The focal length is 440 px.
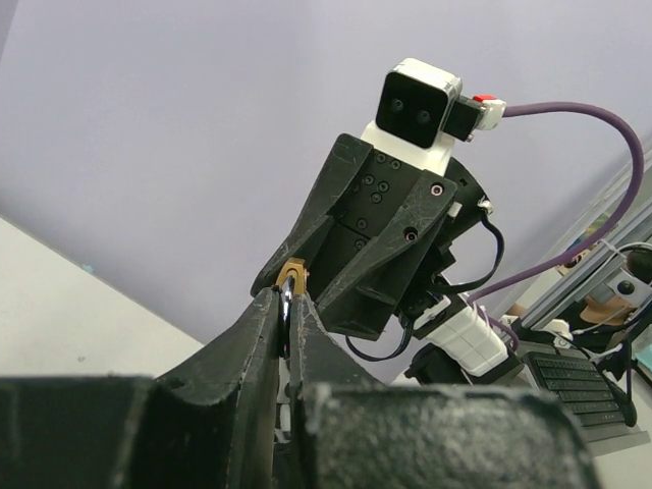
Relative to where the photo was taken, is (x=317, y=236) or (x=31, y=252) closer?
(x=317, y=236)

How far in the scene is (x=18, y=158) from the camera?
0.813 meters

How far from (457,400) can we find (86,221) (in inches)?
37.49

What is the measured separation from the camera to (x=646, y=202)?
2.298 ft

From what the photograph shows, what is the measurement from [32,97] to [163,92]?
25.2 centimetres

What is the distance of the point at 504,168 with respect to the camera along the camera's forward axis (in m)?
0.782

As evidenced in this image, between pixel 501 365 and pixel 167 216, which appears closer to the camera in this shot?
pixel 501 365

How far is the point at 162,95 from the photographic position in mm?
749

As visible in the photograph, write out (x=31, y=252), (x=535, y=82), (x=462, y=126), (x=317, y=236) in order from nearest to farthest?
(x=317, y=236)
(x=462, y=126)
(x=535, y=82)
(x=31, y=252)

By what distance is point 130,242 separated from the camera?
860mm

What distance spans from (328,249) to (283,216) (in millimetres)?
561

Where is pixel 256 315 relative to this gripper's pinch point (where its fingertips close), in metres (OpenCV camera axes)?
(-0.005, 0.000, -0.032)

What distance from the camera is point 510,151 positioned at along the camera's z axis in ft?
2.522

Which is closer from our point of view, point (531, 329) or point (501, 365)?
point (501, 365)

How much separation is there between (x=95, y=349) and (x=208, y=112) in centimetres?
44.6

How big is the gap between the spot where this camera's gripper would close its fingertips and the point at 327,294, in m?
0.062

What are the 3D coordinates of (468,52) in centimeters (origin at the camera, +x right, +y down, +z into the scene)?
(22.1, -30.0, 70.1)

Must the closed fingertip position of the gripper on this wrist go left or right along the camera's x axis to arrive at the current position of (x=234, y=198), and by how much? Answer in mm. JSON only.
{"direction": "left", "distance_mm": 156}

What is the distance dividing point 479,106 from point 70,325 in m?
0.729

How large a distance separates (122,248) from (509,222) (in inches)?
29.39

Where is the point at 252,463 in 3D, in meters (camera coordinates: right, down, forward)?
(-0.013, 0.039, 0.077)

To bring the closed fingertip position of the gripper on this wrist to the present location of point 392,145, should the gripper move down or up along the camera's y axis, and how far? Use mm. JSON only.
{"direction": "up", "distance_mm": 81}

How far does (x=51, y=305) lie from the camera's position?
0.727 metres

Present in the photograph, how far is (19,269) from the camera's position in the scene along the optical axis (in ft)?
2.442

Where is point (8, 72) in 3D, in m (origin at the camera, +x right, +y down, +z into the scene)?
(-0.566, -0.307, 0.751)

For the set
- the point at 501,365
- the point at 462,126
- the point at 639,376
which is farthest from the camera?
the point at 639,376

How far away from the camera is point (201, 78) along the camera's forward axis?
73.3cm
